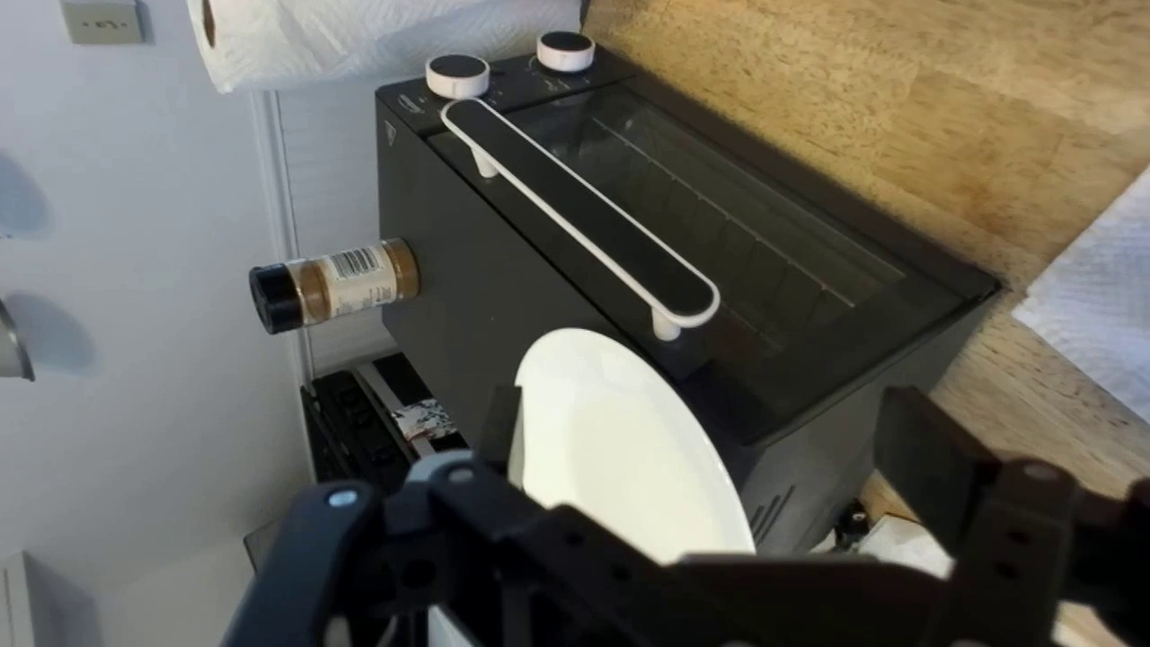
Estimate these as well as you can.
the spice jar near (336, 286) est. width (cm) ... 4.0
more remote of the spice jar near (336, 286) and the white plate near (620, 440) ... spice jar
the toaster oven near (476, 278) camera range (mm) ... 383
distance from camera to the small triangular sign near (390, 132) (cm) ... 43.1
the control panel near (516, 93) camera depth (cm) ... 45.2
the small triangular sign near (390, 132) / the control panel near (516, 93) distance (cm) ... 8.9
